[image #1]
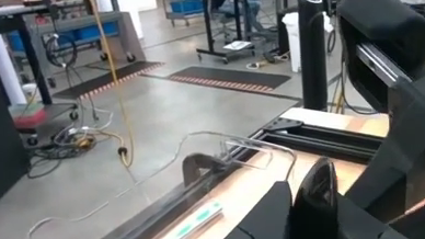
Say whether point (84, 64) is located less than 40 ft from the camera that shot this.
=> yep
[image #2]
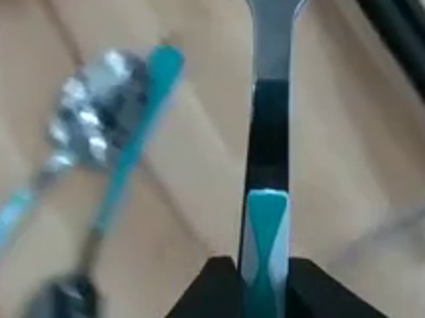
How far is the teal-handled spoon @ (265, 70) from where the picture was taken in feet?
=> about 0.3 ft
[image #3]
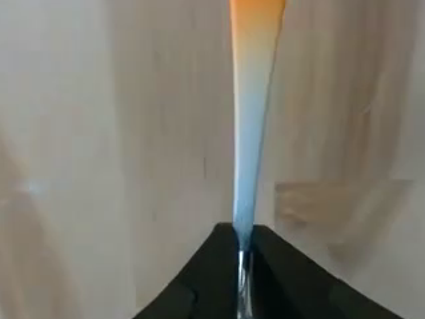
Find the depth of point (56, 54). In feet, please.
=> about 0.4 ft
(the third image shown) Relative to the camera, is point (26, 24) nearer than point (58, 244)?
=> yep
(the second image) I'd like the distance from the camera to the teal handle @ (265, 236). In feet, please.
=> about 0.3 ft
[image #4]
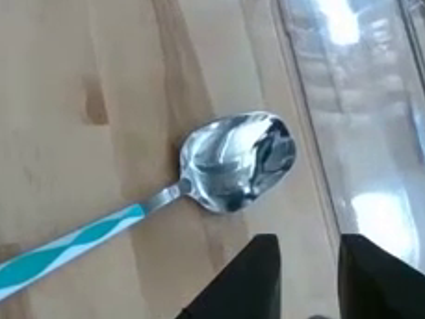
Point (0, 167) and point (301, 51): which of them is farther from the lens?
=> point (301, 51)
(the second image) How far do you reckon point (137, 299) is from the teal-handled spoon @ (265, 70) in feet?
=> about 0.7 ft
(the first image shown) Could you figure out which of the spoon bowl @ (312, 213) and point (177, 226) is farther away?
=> point (177, 226)
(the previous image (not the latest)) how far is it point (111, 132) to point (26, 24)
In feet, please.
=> about 0.1 ft
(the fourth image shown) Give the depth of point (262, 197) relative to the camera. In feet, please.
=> about 1.0 ft
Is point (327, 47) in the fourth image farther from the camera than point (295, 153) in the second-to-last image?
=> yep
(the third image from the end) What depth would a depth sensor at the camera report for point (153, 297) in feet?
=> about 1.0 ft
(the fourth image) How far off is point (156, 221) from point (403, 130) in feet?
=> about 0.6 ft
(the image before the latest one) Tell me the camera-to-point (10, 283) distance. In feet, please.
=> about 0.5 ft
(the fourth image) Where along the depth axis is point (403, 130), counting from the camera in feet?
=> about 1.2 ft
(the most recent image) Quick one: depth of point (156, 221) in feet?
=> about 0.9 ft
